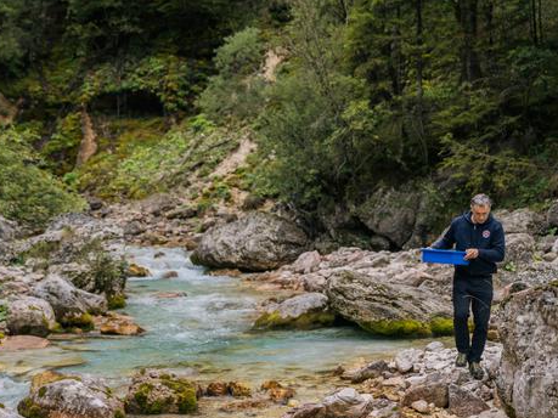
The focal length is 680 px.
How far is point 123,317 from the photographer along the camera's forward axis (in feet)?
42.4

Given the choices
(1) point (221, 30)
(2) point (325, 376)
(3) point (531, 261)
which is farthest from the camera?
(1) point (221, 30)

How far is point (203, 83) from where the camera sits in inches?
1471

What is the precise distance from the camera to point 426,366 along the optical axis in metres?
7.70

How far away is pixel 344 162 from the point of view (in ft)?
67.1

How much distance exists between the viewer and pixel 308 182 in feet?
69.2

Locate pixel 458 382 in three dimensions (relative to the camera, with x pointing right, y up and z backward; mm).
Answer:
(1772, -1708, -6572)

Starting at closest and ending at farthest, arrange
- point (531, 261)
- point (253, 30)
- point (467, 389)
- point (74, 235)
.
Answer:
point (467, 389), point (531, 261), point (74, 235), point (253, 30)

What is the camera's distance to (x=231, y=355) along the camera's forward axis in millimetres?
9882

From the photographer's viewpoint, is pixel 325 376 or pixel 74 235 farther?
pixel 74 235

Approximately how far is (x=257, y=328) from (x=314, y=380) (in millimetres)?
3728

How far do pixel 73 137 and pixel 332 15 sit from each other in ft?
64.6

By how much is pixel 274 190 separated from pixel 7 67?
78.9 feet

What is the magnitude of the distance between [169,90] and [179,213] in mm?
11378

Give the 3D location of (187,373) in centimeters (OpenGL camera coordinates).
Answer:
(-118, -214, -886)

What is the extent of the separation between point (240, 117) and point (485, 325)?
80.3 feet

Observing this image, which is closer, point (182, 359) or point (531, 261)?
point (182, 359)

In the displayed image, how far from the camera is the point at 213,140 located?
3231 centimetres

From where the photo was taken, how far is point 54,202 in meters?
14.9

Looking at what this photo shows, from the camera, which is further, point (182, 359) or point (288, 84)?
point (288, 84)

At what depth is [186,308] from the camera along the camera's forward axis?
14097 mm

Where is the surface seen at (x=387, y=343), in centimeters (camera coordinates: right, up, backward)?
(163, -202, -1010)

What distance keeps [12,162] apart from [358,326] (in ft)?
26.4
